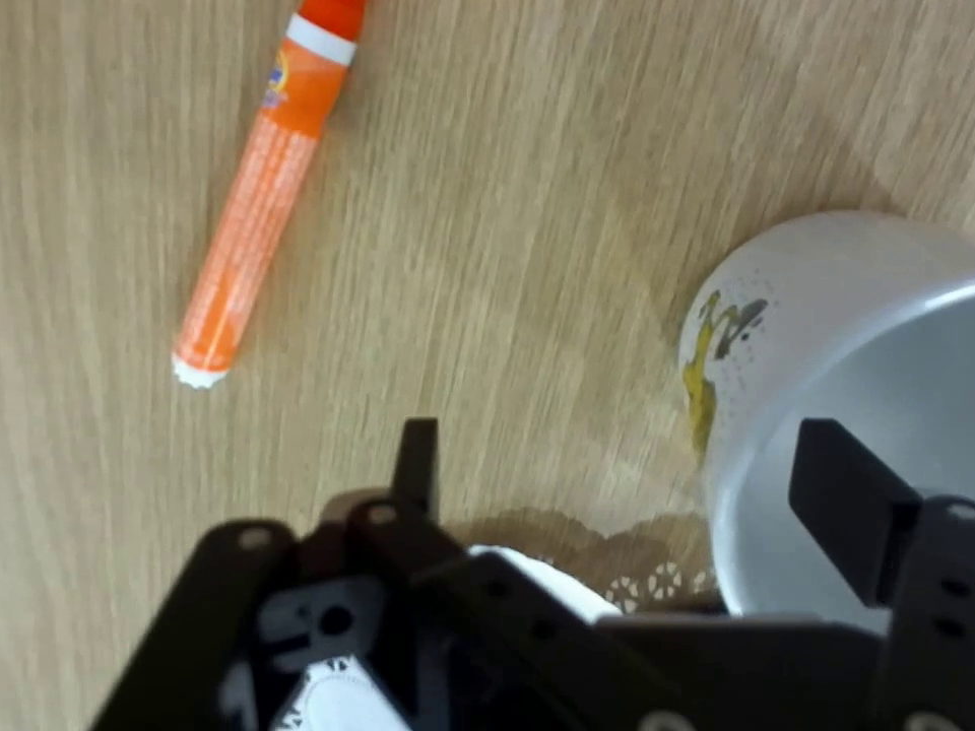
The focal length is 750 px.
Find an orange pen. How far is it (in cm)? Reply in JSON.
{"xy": [319, 44], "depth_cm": 17.1}
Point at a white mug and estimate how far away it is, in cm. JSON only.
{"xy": [928, 333], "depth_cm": 19.7}
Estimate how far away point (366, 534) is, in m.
0.113
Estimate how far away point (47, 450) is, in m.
0.232
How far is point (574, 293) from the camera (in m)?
0.206
